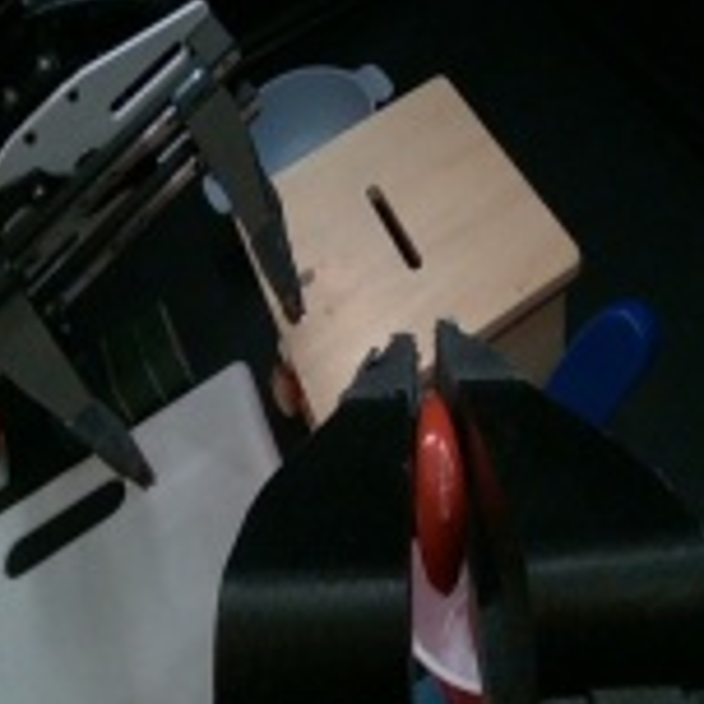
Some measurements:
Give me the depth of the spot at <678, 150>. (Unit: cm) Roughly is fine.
53cm
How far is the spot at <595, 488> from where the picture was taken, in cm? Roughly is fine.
8cm
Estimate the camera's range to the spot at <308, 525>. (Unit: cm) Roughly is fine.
8cm
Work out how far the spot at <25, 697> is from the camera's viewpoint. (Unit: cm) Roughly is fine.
43cm
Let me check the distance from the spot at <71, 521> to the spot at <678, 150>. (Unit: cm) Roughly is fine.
47cm
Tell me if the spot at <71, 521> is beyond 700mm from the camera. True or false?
false
